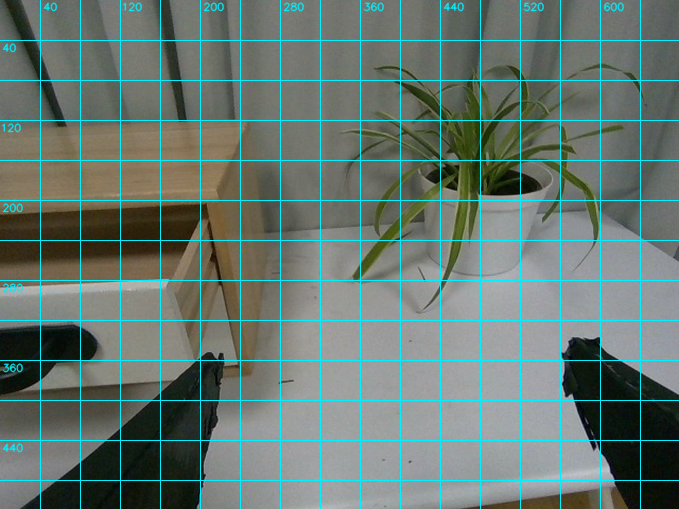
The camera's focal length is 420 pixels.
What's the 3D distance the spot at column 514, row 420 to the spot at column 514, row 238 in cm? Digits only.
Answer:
26.3
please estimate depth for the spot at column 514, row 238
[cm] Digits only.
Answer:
57.1
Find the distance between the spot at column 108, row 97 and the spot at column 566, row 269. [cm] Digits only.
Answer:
70.4
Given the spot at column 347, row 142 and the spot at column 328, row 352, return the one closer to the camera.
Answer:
spot at column 328, row 352
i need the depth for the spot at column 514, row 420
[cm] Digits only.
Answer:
39.4
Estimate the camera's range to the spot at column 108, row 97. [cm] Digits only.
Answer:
59.7
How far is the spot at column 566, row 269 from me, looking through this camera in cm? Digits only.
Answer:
61.1
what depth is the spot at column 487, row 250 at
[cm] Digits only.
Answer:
57.5
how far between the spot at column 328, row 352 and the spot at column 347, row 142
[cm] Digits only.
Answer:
33.4
